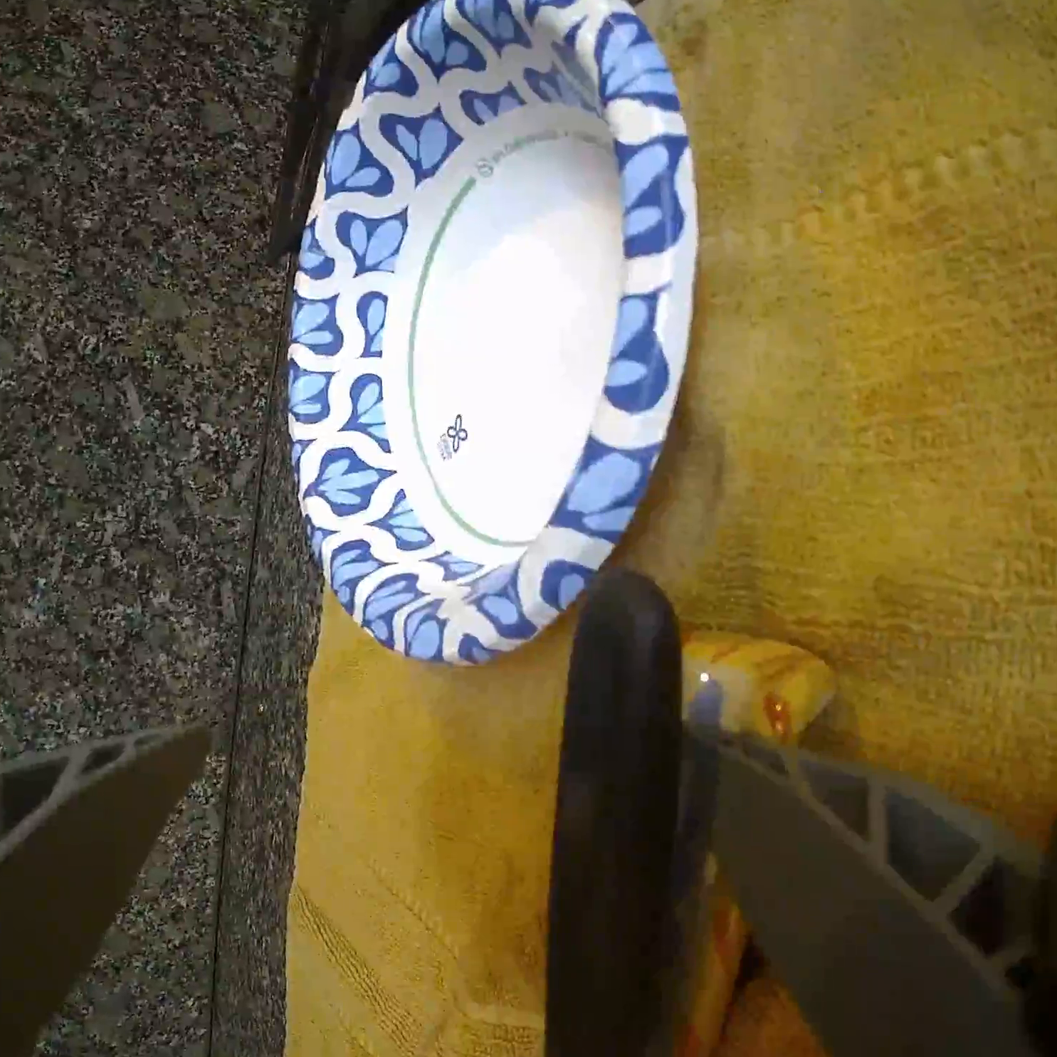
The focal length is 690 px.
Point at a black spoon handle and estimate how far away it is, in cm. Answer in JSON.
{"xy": [621, 734], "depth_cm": 9.8}
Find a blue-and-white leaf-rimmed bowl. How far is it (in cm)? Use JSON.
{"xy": [494, 273], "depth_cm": 22.0}
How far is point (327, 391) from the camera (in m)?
0.25
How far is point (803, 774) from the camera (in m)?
0.08
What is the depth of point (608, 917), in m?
0.10
